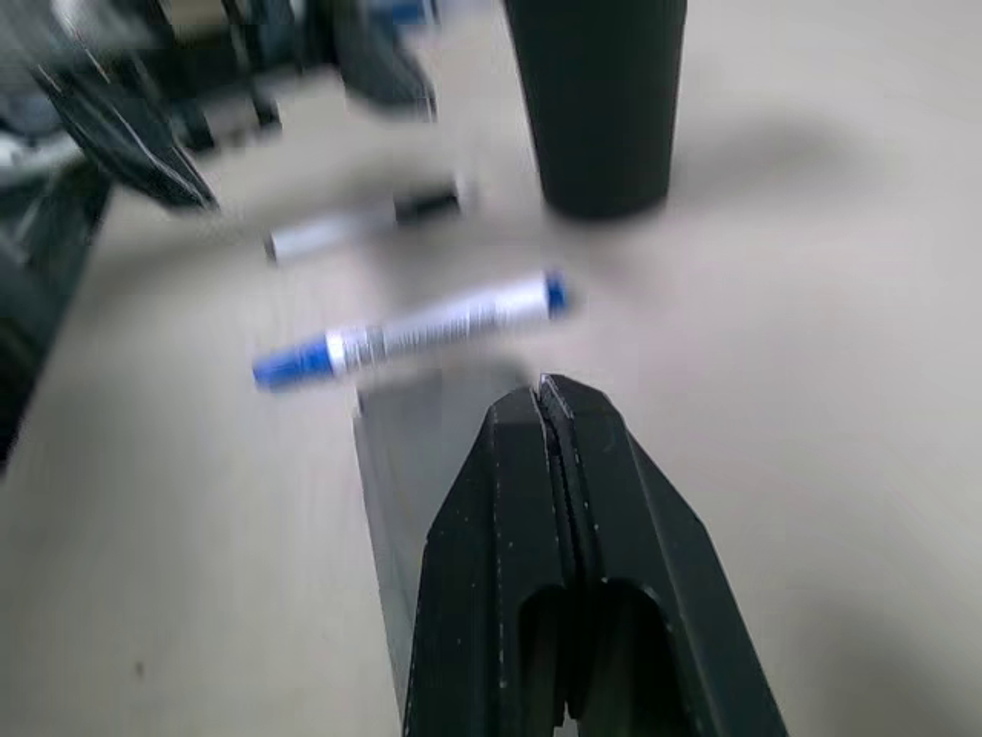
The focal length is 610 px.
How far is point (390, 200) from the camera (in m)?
0.31
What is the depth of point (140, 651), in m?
0.17
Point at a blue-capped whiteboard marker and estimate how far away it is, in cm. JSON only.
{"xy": [533, 300], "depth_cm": 22.5}
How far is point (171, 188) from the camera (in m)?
0.18
